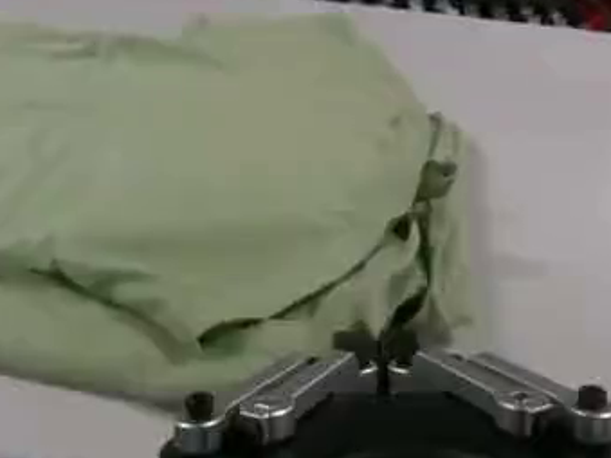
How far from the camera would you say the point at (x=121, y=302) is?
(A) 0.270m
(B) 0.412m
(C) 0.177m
A
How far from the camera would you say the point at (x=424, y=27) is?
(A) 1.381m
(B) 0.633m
B
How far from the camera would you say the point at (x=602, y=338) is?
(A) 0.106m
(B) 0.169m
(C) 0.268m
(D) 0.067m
C
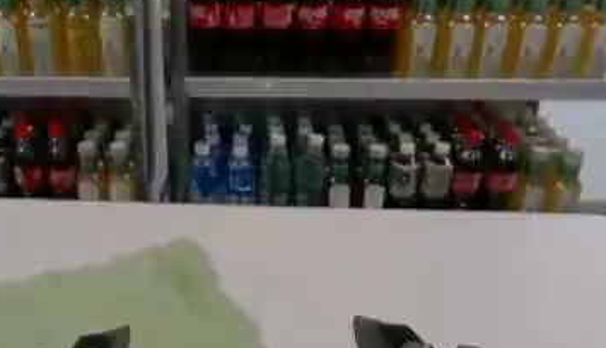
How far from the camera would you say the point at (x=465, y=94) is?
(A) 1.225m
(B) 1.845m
A
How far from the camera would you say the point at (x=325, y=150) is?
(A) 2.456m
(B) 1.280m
B
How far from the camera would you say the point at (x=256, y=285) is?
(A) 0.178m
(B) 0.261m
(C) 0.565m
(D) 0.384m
D
